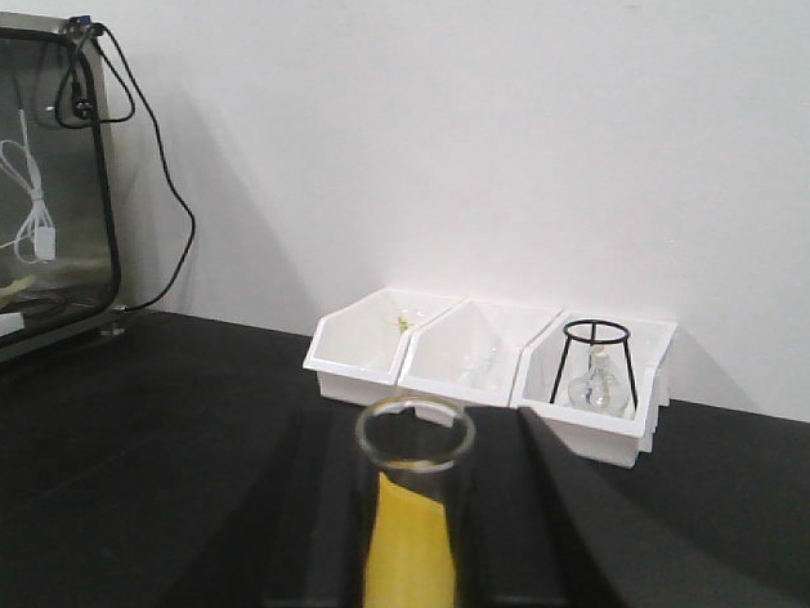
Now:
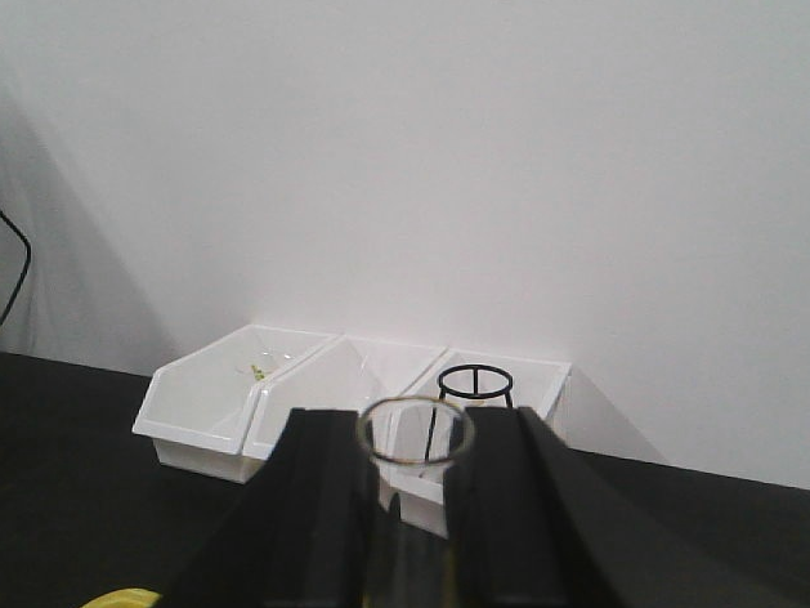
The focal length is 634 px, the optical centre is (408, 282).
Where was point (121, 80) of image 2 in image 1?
[285, 78]
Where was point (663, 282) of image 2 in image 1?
[765, 253]
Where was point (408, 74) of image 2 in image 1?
[541, 72]
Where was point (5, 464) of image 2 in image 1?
[197, 391]
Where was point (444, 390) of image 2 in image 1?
[570, 338]
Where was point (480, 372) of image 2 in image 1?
[598, 327]
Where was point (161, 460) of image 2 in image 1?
[322, 392]
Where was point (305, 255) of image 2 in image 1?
[438, 228]
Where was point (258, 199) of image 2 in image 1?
[399, 179]
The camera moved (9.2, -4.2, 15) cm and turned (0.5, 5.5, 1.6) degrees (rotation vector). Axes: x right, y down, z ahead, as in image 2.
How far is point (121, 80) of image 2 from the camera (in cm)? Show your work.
Same point in image 1: (285, 78)
Lens distortion: small
Corrected for the turn = (285, 78) rotated by (-0.5, -5.5, -1.6) degrees = (215, 84)
Shift in x = 215 − 121 = 94 px
Pixels from centre = 215 − 408 = -193 px
Depth = (focal length × move right − pixels from centre × move ahead) ÷ shift = (634 × 9.2 − (-193) × 15) ÷ 94 = (5832.8 − (-2895)) ÷ 94 = 8727.8 ÷ 94 = 92.8 cm
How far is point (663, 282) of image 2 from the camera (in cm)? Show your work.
Same point in image 1: (765, 253)
Lens distortion: small
Corrected for the turn = (765, 253) rotated by (-0.5, -5.5, -1.6) degrees = (688, 251)
Shift in y = 251 − 282 = -31 px
Pixels from centre = 251 − 282 = -31 px
Depth = (focal length × move down − pixels from centre × move ahead) ÷ shift = (634 × (-4.2) − (-31) × 15) ÷ (-31) = (-2662.8 − (-465)) ÷ (-31) = -2197.8 ÷ (-31) = 70.9 cm
